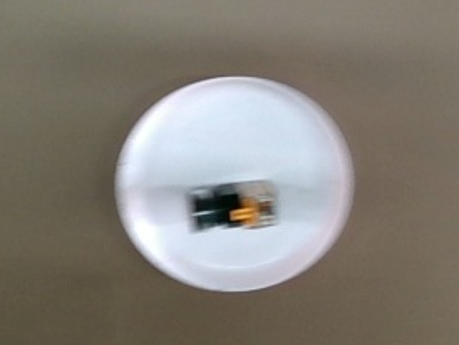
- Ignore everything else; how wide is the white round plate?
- Around 7.6 in.
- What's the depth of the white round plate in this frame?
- Around 20.7 in.
